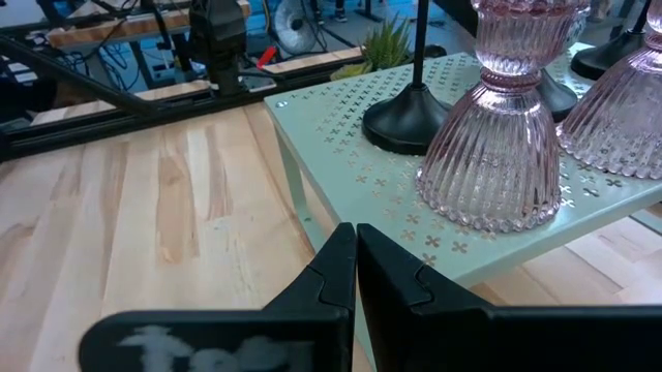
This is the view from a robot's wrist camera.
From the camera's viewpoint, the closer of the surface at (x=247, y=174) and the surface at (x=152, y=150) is the surface at (x=247, y=174).
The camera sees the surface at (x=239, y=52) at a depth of 22.5 inches.
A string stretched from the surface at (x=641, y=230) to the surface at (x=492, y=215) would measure 10.8 inches.
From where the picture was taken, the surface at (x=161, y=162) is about 18.8 inches away.
